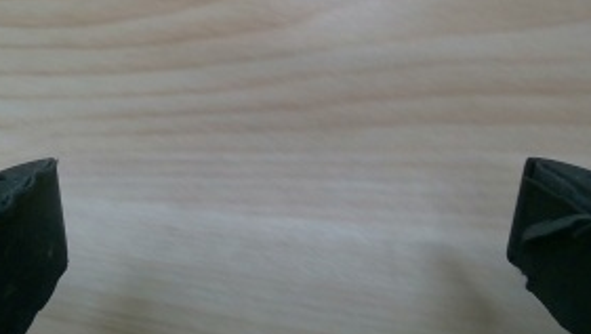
Q1. Answer this for the image: the spot at (310, 213) closer to the camera than the spot at (1, 36)?
A: No B: Yes
A1. B

Q2. Q: distance between the spot at (312, 198) and the spot at (120, 278)?
A: 5 cm B: 18 cm C: 12 cm D: 8 cm
A2. A

Q3. What distance separates the spot at (120, 278) from the camera?
A: 11 cm B: 16 cm
A3. A

